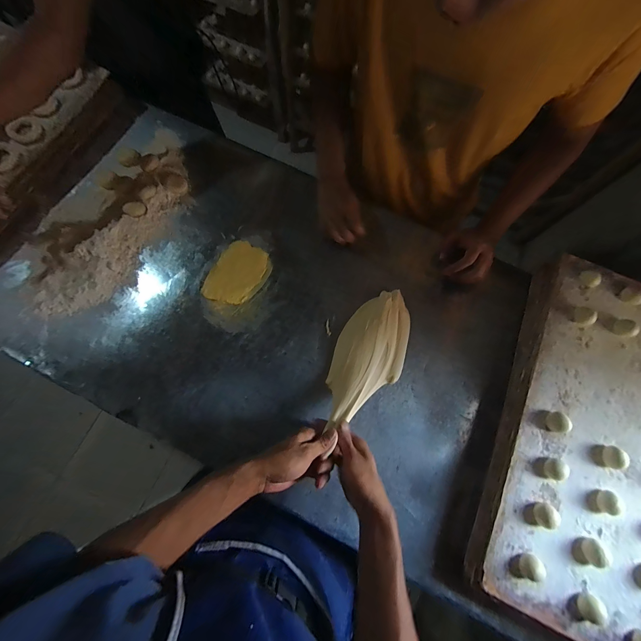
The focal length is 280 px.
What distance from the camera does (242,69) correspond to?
1534mm

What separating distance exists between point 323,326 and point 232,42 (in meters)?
1.734

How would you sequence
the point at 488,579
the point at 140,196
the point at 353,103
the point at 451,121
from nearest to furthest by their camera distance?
1. the point at 488,579
2. the point at 451,121
3. the point at 353,103
4. the point at 140,196

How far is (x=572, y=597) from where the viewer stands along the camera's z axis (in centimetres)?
41.1

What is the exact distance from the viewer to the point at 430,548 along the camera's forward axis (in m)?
0.465

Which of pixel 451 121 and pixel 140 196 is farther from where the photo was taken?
pixel 140 196

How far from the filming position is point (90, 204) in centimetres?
62.3

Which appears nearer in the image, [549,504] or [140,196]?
[549,504]

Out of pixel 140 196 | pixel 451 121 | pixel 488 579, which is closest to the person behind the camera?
pixel 488 579

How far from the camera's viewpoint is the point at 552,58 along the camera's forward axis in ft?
1.213

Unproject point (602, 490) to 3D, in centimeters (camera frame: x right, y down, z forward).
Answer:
(44.0, 26.5, 44.1)

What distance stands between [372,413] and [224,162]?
0.665 m

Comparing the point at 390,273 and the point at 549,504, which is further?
the point at 390,273

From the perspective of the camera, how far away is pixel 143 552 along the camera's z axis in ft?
1.049

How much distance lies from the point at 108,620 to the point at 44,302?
1.885 feet

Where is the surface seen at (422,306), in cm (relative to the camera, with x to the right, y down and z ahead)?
(21.5, -2.9, 59.5)

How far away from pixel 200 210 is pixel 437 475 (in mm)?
729

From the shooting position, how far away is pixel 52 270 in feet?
1.891

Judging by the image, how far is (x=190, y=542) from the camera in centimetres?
35.0

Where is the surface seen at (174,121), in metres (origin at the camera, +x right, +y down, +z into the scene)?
(-0.377, -0.513, 0.730)

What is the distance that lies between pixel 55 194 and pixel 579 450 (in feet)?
3.723

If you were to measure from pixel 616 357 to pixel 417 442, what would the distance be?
38.9cm

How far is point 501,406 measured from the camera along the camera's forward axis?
530mm
